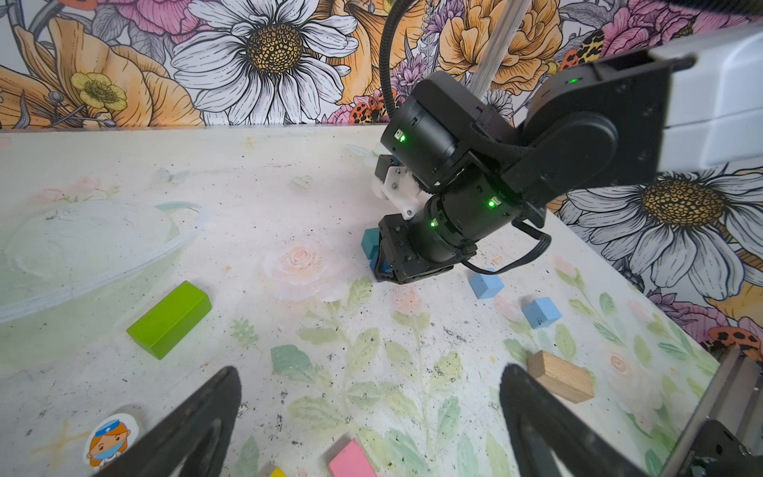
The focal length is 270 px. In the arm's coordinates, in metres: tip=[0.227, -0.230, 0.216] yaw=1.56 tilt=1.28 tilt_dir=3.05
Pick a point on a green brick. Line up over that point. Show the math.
Green brick: at (168, 322)
Spot straight below the gripper: (312, 470)
Gap right in the image: about -0.150 m
Gap up in the image: about 0.094 m
Image right, in the arm's axes = (cos(yaw), sin(yaw)) = (cos(1.56), sin(1.56)) = (0.011, 1.000)
Image up, in the arm's axes = (-sin(yaw), cos(yaw)) = (-1.000, 0.011)
Move = gap right * image right + gap up * image up = -0.150 * (0.011, 1.000) + 0.094 * (-1.000, 0.011) = (-0.096, -0.149) m
Goal = tip + move = (0.227, -0.230) + (-0.096, -0.149) = (0.131, -0.379) m
Distance to move = sqrt((-0.096)^2 + (-0.149)^2) = 0.177 m
Already lined up (within 0.02 m)? 0.177 >= 0.02, so no
